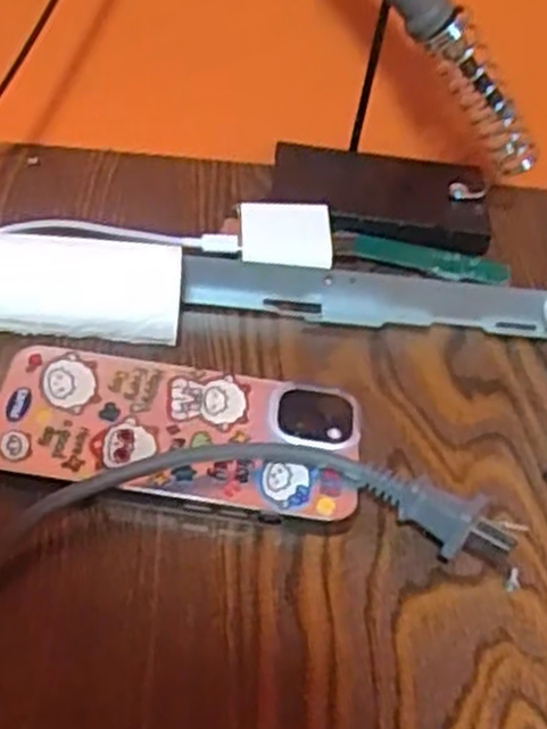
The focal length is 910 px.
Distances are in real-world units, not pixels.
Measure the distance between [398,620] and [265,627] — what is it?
0.047 metres

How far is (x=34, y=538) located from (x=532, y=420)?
217 mm

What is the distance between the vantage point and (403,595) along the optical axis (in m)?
0.324

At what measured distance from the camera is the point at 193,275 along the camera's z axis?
17.06 inches

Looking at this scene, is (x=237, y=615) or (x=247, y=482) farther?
(x=247, y=482)

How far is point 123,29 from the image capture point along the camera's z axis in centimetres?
48.4

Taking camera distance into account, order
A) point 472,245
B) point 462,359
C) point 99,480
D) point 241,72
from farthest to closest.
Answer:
point 241,72 > point 472,245 > point 462,359 > point 99,480

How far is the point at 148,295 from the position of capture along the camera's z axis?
38.3 cm

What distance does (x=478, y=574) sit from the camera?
1.094 ft

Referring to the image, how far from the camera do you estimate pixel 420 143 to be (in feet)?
1.709

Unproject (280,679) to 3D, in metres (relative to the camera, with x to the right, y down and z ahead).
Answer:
(0.002, 0.104, 0.293)

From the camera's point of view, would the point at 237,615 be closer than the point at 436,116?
Yes

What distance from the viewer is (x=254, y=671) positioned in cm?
29.4

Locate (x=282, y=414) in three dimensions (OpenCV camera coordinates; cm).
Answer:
(0.3, 2.0, 36.8)

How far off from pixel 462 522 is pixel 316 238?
0.167 meters

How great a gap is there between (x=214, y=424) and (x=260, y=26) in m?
0.344

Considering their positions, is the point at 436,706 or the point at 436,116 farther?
the point at 436,116

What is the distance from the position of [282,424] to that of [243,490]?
0.038 m

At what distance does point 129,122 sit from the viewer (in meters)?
0.562

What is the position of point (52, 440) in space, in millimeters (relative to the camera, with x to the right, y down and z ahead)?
(-85, 29, 344)

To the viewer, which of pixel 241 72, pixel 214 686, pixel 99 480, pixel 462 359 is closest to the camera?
pixel 214 686

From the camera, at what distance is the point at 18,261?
378 millimetres

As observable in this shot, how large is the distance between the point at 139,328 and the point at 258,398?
0.063 meters
